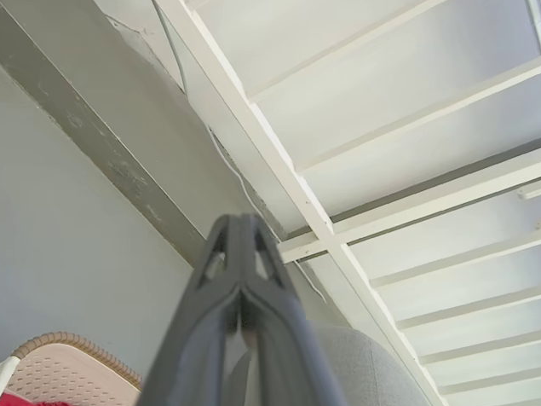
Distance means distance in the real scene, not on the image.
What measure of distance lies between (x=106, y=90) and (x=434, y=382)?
1.260 meters

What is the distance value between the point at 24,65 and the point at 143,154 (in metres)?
0.234

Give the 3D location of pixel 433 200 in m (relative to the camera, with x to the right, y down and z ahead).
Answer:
(0.335, -0.006, 0.902)

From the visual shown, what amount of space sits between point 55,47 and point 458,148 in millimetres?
943

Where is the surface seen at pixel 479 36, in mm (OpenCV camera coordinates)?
(442, -355, 926)

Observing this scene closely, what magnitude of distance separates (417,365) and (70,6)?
1233 mm

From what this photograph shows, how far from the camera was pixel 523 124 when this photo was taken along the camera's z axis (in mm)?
1042

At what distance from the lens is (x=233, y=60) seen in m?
0.975

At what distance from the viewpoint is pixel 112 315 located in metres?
0.622

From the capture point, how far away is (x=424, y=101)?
1026mm

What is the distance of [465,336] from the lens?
4.080 ft

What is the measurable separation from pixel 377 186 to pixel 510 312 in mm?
489

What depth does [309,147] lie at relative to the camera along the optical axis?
111.3cm

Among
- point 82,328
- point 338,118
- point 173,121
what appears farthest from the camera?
point 338,118

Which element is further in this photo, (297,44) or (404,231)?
(404,231)

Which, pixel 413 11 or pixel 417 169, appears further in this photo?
pixel 417 169

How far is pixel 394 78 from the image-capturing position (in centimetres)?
99.2

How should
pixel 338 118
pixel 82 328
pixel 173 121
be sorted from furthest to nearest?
1. pixel 338 118
2. pixel 173 121
3. pixel 82 328

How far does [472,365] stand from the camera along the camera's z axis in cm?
129.8

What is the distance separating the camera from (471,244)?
3.943ft

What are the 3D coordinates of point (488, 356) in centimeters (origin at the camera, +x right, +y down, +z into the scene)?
(63.0, 44.7, 126.3)

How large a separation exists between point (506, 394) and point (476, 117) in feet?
3.030
